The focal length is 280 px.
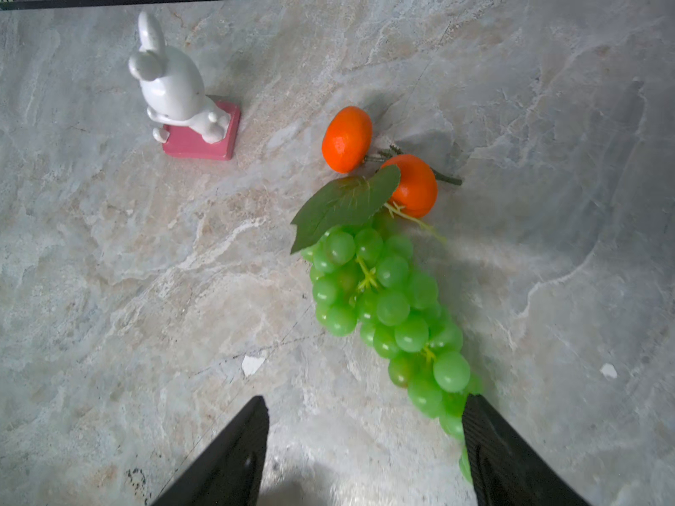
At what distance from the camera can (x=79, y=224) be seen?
0.319 meters

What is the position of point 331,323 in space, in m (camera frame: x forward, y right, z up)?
(0.169, -0.002, -0.039)

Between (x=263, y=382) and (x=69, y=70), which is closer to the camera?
(x=263, y=382)

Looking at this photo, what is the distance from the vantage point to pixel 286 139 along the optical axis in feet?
0.825

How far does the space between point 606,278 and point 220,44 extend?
0.371 m

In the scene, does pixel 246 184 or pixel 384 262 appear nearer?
pixel 384 262

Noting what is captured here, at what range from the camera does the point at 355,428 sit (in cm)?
20.6

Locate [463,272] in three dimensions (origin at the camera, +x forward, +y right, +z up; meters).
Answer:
(0.193, 0.089, -0.013)

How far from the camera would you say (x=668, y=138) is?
0.528 feet

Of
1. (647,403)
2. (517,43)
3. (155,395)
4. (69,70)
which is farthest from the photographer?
(69,70)

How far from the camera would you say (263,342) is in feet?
0.776

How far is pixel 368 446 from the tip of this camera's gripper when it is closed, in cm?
13.3

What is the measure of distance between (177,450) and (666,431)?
34.2cm

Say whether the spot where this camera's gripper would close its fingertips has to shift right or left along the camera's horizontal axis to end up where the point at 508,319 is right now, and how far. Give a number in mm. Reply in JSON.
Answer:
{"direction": "right", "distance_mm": 106}

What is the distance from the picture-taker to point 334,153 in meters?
0.200

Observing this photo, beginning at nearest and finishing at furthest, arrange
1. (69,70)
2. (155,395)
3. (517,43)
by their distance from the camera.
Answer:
1. (517,43)
2. (155,395)
3. (69,70)

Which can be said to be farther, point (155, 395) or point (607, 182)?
point (155, 395)

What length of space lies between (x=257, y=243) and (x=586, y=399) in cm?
25.4

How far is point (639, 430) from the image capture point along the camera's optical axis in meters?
0.151

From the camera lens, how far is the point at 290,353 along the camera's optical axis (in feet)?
0.748

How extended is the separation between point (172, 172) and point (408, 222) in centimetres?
23.0

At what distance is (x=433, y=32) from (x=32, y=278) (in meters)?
0.451

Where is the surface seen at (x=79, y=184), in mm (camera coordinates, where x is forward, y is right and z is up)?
(326, -269, 67)

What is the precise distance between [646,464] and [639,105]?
0.210 m

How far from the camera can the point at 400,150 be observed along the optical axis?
0.701 ft

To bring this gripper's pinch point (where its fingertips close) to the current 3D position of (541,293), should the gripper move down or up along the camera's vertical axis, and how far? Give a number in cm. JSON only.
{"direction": "up", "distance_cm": 2.4}

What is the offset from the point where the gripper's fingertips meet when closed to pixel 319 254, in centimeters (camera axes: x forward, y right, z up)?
(8.2, -1.8, 4.9)
